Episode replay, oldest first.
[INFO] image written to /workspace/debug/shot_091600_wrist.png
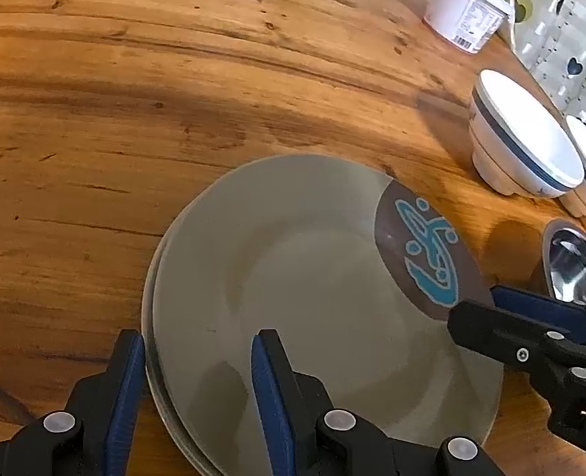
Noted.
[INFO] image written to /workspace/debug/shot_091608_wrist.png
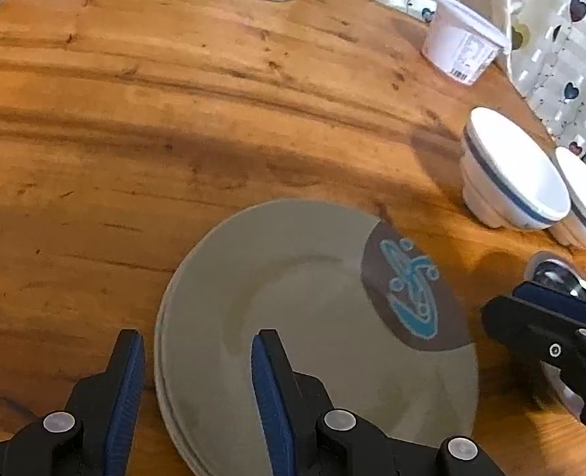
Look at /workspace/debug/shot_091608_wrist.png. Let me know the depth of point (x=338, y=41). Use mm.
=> Somewhere near 430mm.
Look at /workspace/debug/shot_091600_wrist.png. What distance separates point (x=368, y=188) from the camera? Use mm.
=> About 185mm.
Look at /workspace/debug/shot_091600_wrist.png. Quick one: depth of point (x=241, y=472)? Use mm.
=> Around 103mm.
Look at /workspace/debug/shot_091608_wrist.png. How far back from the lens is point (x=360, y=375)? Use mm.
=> It's roughly 174mm from the lens.
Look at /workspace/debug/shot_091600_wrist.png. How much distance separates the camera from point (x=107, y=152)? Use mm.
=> 186mm.
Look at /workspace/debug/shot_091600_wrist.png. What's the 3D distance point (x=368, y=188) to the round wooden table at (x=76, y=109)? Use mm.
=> Approximately 156mm.
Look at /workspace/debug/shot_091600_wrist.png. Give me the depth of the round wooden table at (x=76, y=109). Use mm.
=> Approximately 194mm.
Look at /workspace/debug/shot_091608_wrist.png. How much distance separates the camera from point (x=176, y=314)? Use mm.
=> It's roughly 148mm from the lens.
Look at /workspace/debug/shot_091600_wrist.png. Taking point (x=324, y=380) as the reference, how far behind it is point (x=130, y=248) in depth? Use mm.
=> Close to 27mm.
